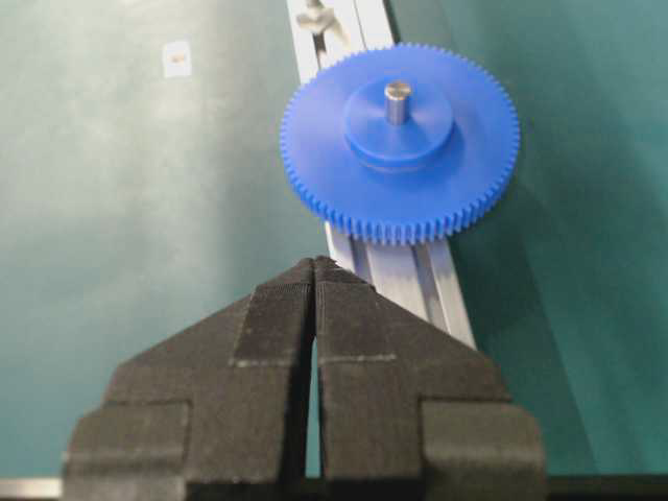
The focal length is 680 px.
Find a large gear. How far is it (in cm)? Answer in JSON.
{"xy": [413, 182], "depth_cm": 31.7}
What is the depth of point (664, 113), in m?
0.40
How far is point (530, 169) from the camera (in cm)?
38.4
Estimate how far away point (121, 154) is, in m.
0.42
